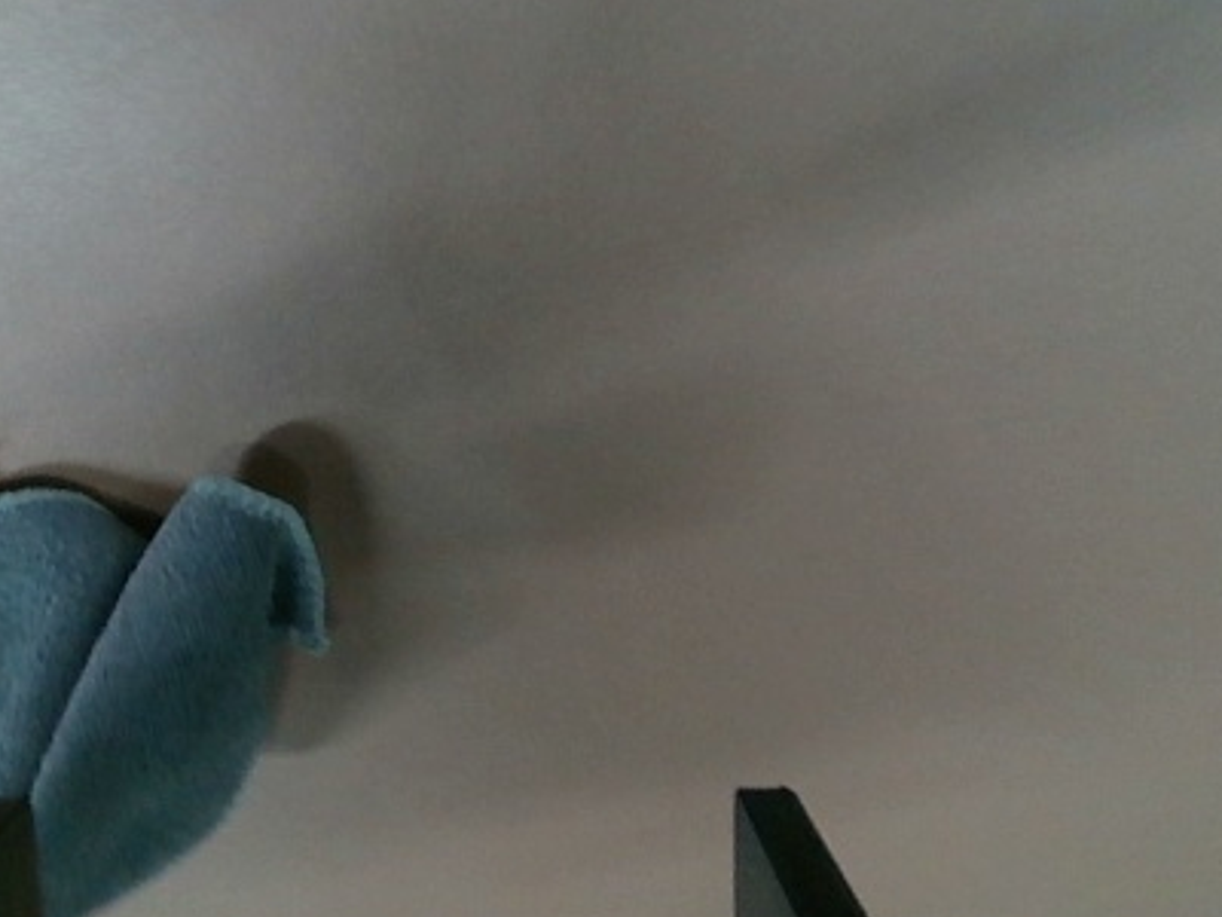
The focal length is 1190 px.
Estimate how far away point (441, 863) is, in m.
0.355
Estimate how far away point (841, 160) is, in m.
0.229
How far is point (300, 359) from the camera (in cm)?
27.9
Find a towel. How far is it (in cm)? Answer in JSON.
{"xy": [44, 652], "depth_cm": 28.6}
